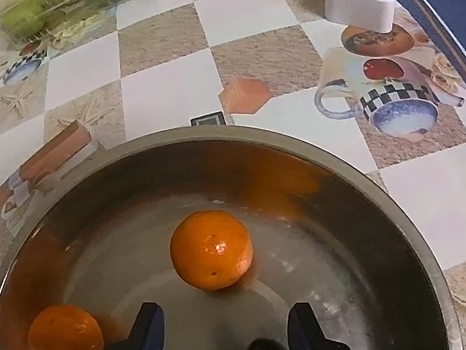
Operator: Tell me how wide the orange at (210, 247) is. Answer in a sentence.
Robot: To fit around the orange at (210, 247), the fingers should spread 1.4 inches.
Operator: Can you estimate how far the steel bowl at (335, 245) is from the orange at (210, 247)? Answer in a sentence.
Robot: A straight line from the orange at (210, 247) to the steel bowl at (335, 245) would be 2.4 inches long.
